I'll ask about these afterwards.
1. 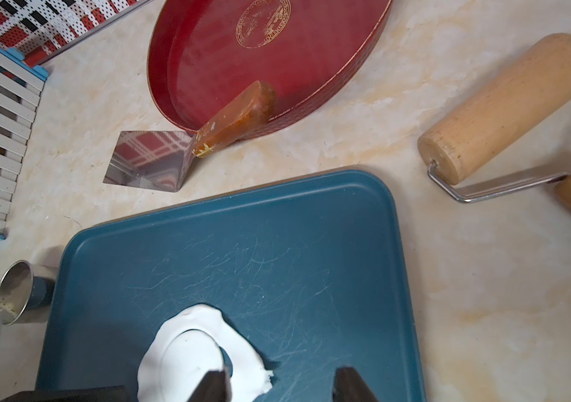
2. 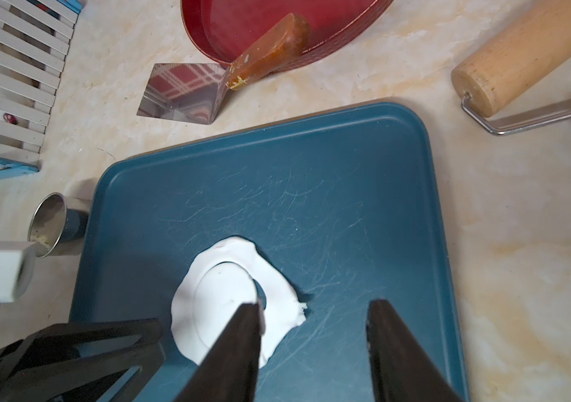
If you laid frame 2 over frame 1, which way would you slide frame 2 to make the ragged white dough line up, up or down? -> down
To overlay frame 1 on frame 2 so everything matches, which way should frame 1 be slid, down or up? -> up
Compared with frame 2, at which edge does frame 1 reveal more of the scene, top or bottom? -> top
